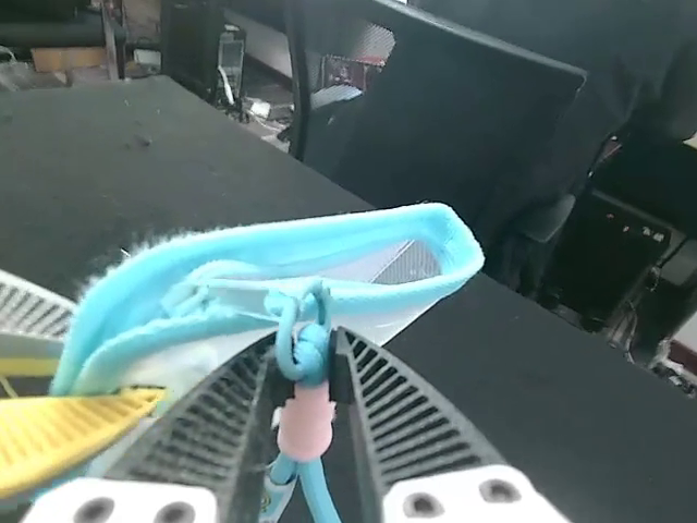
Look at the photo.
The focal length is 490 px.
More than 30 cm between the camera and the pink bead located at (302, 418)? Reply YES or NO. NO
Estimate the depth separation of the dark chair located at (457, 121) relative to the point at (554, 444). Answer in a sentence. The distance from the camera to the dark chair located at (457, 121) minus the distance to the point at (554, 444) comes out to 33.2 cm.
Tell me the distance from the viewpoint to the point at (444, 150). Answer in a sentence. In this image, the depth of the point at (444, 150) is roughly 71.8 cm.
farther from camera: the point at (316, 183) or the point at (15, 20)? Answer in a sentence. Ranking the point at (316, 183) and the point at (15, 20) by depth, the farther comes out as the point at (15, 20).
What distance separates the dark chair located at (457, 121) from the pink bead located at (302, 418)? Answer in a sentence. Between the dark chair located at (457, 121) and the pink bead located at (302, 418), the distance is 61.5 cm.
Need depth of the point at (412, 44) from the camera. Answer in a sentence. From the lens, the point at (412, 44) is about 65.5 cm away.
